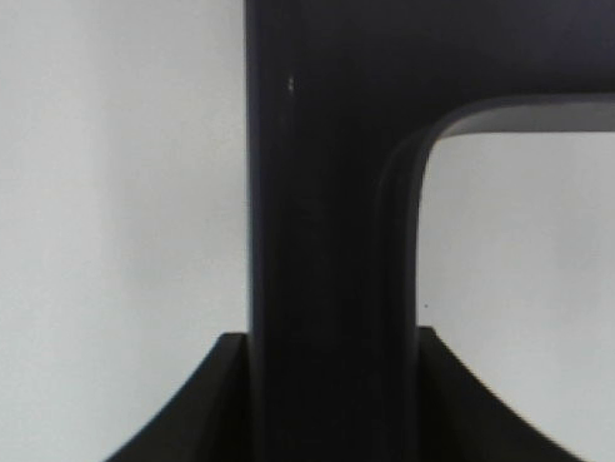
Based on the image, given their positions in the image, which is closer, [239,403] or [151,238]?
[239,403]

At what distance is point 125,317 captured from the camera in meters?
0.22

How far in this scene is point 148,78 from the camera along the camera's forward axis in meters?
0.20

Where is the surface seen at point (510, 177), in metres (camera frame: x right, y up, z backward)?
(0.070, 0.019, -0.211)

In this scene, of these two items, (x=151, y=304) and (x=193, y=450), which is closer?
(x=193, y=450)

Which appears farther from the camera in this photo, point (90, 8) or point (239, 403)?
point (90, 8)

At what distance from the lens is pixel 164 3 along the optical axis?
7.86 inches

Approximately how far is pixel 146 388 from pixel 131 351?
1.6 centimetres

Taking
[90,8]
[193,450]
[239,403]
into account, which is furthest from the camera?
[90,8]

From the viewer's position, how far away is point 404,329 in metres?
0.11

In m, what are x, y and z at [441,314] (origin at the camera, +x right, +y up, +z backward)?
(0.049, -0.030, -0.224)

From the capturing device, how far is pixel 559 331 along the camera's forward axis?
22.7cm

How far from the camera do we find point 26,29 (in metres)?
0.20

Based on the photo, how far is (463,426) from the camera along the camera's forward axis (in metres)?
0.08

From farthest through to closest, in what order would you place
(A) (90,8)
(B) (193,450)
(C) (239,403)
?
(A) (90,8), (C) (239,403), (B) (193,450)

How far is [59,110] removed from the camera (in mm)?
208

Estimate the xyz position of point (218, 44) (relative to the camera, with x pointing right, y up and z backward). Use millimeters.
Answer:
(-29, 61, -202)

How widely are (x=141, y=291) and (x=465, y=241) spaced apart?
11.6cm

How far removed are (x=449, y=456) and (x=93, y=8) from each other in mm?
177

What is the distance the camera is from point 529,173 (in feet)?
0.69

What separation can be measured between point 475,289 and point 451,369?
12.9 centimetres

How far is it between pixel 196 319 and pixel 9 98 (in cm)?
9.8

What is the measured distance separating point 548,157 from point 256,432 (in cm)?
14.6
